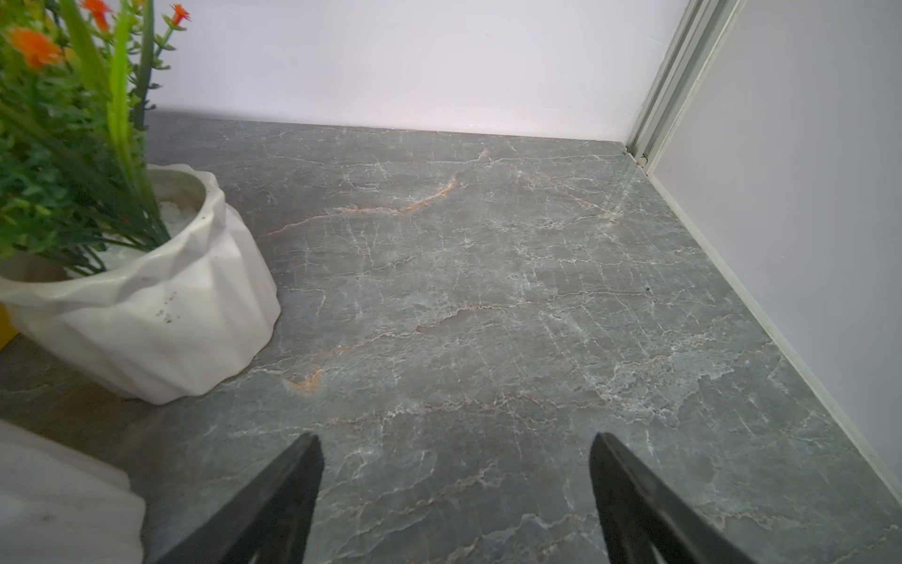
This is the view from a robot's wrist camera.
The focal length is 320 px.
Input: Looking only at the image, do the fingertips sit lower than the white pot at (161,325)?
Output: yes
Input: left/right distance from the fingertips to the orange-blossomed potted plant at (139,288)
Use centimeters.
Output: left: 12
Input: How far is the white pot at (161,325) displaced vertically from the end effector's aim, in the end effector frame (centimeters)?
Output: up: 1
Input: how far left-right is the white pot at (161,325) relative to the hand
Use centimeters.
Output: left: 12
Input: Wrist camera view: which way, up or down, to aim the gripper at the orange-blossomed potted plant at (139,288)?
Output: up
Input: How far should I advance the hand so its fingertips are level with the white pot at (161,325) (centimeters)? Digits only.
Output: 5
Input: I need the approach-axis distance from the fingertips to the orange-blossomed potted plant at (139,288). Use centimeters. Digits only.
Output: 5
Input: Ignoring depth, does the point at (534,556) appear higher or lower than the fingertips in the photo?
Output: lower
